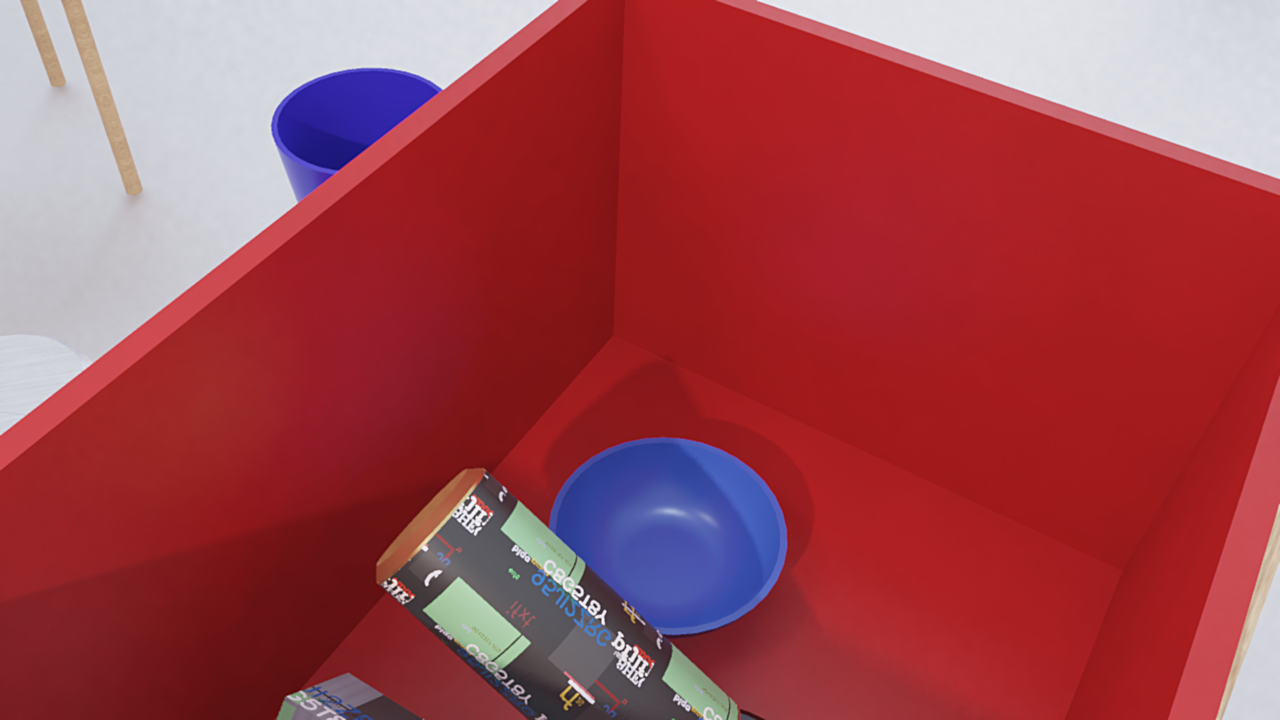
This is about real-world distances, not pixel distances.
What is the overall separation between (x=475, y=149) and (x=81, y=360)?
185 millimetres

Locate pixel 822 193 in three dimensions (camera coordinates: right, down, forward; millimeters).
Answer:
(78, -72, 526)

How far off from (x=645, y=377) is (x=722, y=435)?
0.055 meters

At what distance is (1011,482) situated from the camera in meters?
0.574

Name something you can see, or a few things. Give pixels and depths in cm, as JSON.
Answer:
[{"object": "bowl", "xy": [675, 531], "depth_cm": 57.2}]

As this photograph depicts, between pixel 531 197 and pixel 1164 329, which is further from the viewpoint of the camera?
pixel 531 197

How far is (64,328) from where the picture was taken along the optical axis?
1.860 meters

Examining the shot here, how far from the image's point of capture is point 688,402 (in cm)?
63.3

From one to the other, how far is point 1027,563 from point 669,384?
19.8cm

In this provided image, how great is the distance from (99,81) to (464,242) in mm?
1678

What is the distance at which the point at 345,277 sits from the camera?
0.420 m

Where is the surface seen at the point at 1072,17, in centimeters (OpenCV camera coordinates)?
(91.9, -72.8, 259.7)

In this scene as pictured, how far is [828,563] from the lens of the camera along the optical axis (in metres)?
0.568

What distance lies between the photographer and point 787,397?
24.43 inches

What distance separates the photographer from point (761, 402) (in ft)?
2.079

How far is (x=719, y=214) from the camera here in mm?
566

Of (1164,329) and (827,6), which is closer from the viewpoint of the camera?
(1164,329)

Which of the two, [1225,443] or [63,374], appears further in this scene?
[63,374]
